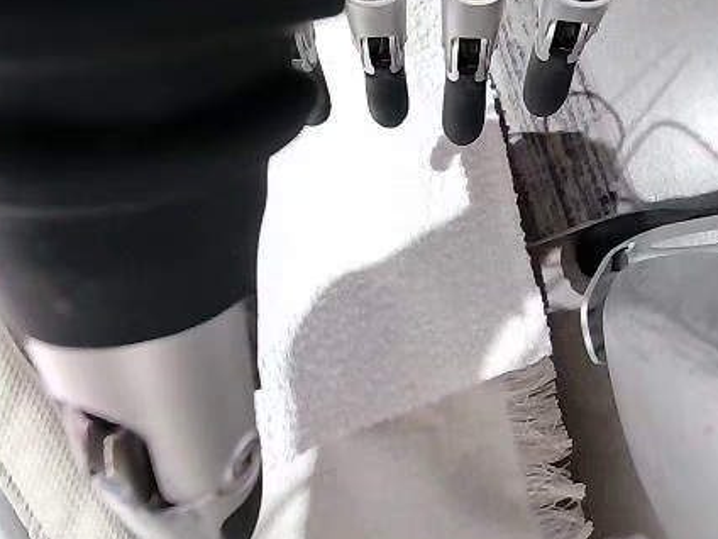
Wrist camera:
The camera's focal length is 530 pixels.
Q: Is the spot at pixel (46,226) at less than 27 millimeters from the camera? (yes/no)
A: No.
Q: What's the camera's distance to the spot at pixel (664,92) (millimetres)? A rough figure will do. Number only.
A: 541
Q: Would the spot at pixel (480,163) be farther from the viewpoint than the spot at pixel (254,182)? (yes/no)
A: Yes.
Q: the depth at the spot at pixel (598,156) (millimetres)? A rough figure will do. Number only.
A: 578
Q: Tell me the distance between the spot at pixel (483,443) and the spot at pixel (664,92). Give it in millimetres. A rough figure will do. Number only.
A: 422
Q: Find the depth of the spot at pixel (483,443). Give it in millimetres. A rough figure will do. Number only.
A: 373
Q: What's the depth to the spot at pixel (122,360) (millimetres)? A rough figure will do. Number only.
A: 80
